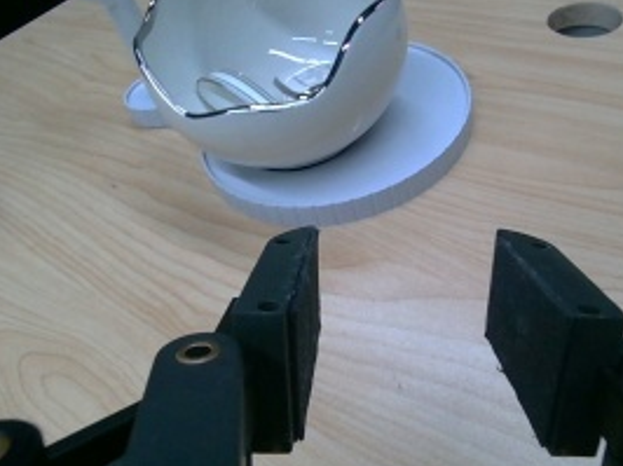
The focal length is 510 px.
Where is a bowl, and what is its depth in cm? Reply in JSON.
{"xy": [270, 48], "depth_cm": 30.6}
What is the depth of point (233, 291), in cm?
25.3
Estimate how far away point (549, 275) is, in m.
0.085
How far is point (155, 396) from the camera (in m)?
0.062
